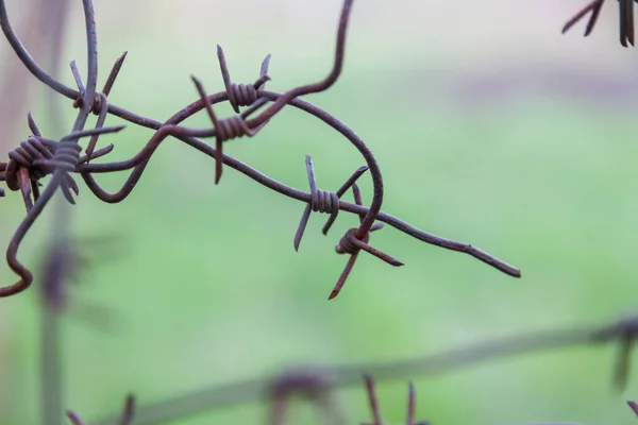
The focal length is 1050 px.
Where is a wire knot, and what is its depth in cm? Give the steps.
Pixel: (322, 201)
Edge pixels: (295, 250), (361, 167)
Apparent span = sqrt((361 - 295)**2 + (250 - 167)**2) = 106 px
Real span ~ 3.2 cm
Depth = focal length * real span / apparent span = 1050 * 3.2 / 106 = 31.7 cm
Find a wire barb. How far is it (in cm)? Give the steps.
Pixel: (356, 247)
Edge pixels: (334, 298), (357, 186)
Apparent span = sqrt((357 - 334)**2 + (298 - 186)**2) = 114 px
Real span ~ 3.5 cm
Depth = focal length * real span / apparent span = 1050 * 3.5 / 114 = 32.2 cm
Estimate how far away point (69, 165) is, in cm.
29.1
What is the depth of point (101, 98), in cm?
31.3
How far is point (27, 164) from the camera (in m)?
0.299
